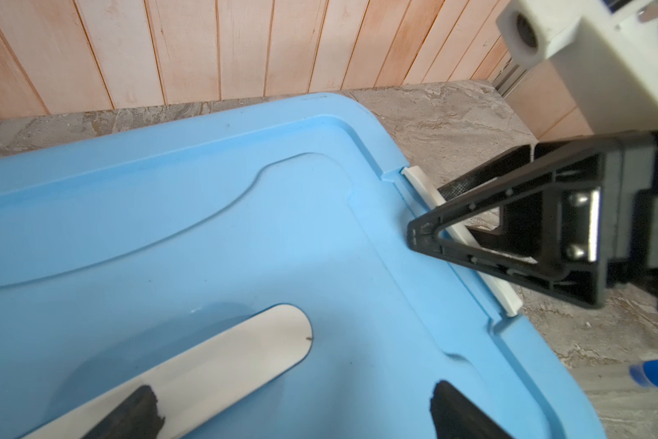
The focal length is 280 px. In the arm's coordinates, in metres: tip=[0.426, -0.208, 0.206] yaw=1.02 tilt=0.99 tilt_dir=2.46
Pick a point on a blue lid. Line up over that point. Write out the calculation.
Blue lid: pixel (86, 255)
Where the gripper would land: (282, 402)
Gap right in the picture ≈ -0.084 m
Gap up in the picture ≈ 0.051 m
Picture right, in the arm's axes = (cos(yaw), sin(yaw)) = (cos(1.02), sin(1.02)) = (0.523, 0.852)
Picture up, in the arm's axes = (-sin(yaw), cos(yaw)) = (-0.852, 0.523)
Move = gap right * picture right + gap up * picture up = -0.084 * (0.523, 0.852) + 0.051 * (-0.852, 0.523) = (-0.087, -0.045) m
Goal = tip + move = (0.426, -0.208) + (-0.087, -0.045) = (0.339, -0.253) m
Distance to move = sqrt((-0.087)^2 + (-0.045)^2) = 0.098 m
Lined up already (within 0.02 m)? 0.098 >= 0.02, so no
